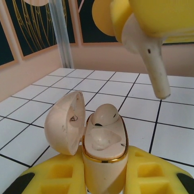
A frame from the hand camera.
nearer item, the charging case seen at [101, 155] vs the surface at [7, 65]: charging case seen at [101, 155]
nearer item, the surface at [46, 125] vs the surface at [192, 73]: surface at [46, 125]
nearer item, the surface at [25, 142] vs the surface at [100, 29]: surface at [25, 142]
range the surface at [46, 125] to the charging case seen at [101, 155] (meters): 0.027
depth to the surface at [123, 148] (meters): 0.070
